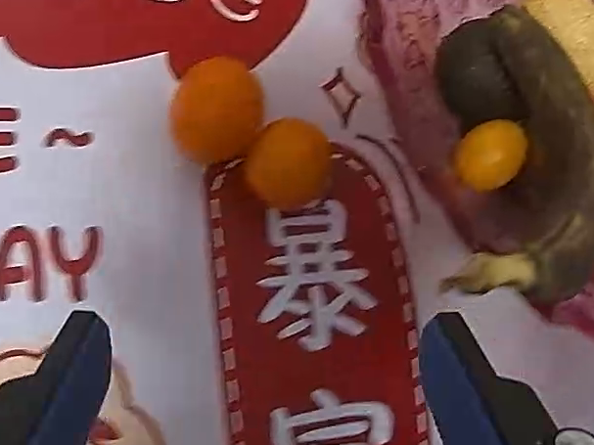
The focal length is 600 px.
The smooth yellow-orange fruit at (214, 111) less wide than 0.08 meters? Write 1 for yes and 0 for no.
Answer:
1
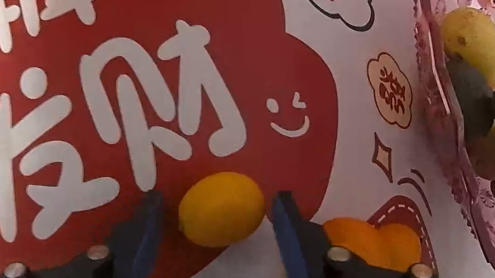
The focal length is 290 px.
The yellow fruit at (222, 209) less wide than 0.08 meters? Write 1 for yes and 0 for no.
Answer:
1
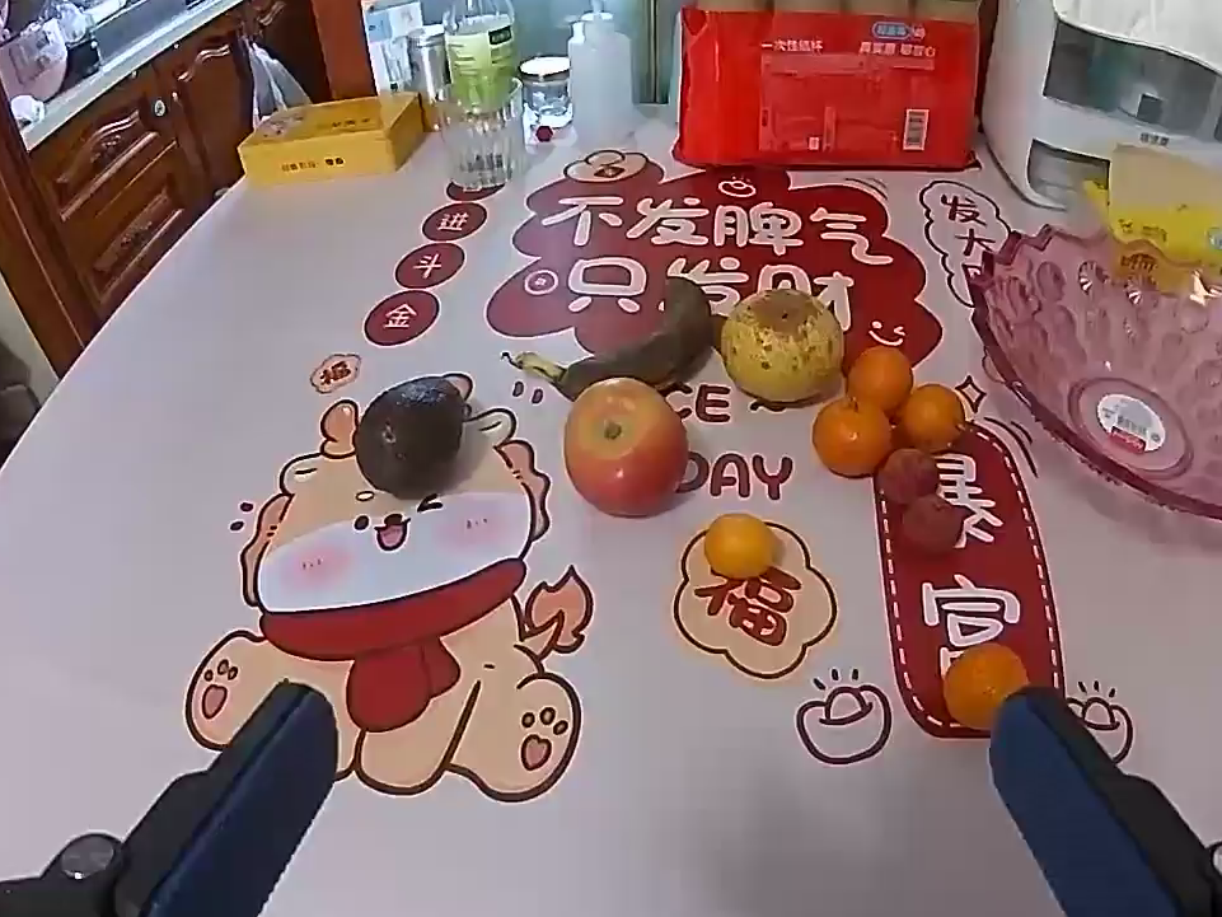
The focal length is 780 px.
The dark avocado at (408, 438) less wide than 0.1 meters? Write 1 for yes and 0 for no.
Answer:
1
